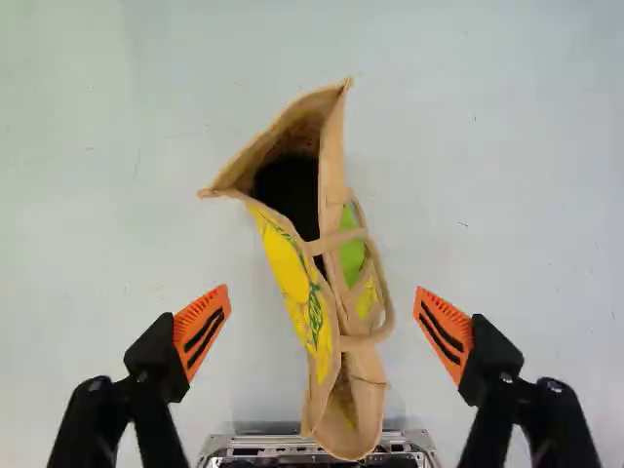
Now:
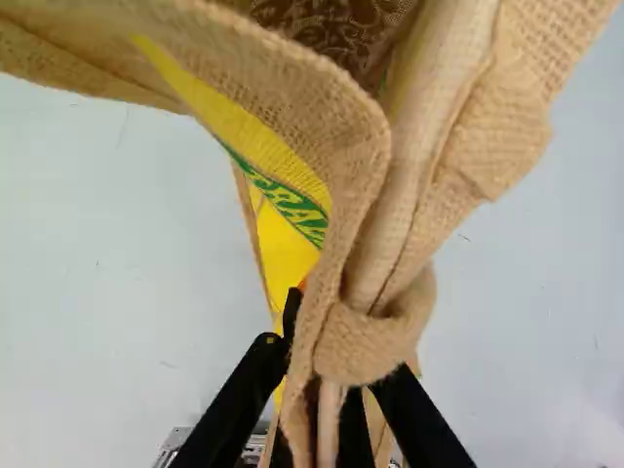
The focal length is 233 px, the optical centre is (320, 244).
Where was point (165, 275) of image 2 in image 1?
[186, 292]
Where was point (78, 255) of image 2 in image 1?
[107, 283]
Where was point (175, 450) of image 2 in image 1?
[216, 456]
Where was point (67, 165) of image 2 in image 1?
[89, 202]
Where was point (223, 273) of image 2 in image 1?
[239, 284]
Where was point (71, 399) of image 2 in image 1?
hidden
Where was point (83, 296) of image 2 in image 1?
[114, 320]
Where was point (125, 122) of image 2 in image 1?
[136, 157]
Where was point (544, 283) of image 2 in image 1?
[550, 258]
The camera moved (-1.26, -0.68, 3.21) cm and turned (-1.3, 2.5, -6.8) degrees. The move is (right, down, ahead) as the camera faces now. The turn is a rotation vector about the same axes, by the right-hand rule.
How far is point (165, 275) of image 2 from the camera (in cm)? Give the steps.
In image 1: (186, 292)
Lens distortion: small
With the camera's turn undone = (186, 292) rotated by (1.3, -2.5, 6.8) degrees = (168, 271)
Disparity in y = 271 − 275 = -4 px, too small to triangulate
Depth ≈ 55.8 cm
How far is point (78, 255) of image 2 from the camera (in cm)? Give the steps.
In image 1: (107, 283)
Lens distortion: too large to triangulate
Depth ≈ 54.7 cm
